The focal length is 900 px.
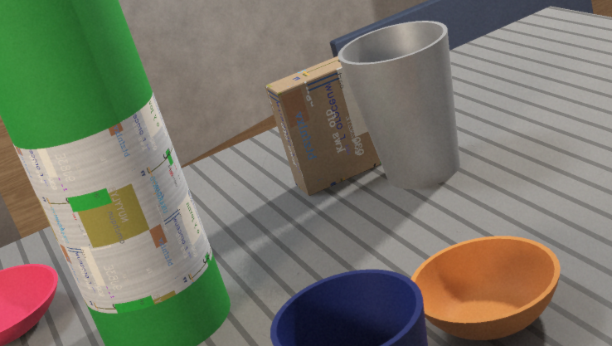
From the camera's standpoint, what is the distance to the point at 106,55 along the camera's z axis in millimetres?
504

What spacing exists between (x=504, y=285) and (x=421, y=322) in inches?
5.88

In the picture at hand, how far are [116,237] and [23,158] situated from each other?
71 mm

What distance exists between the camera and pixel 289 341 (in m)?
0.424

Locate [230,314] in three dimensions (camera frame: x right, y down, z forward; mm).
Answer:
(-50, 94, 596)

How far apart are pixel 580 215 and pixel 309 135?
22.0 centimetres

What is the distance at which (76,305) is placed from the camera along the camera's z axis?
66.6 centimetres

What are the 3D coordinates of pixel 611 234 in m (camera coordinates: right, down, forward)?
(0.189, 0.038, 0.558)

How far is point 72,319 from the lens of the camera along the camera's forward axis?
2.129 ft

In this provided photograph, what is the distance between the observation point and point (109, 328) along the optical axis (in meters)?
0.568

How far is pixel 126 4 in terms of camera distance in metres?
2.882

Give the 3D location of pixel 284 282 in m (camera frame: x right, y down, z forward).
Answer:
(-0.015, 0.075, 0.614)

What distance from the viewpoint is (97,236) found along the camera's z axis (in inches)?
20.96

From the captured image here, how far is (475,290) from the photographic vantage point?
1.755 ft

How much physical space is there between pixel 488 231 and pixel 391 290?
18.8 centimetres

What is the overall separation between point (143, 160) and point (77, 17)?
9.1cm

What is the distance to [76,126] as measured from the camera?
50.4 centimetres
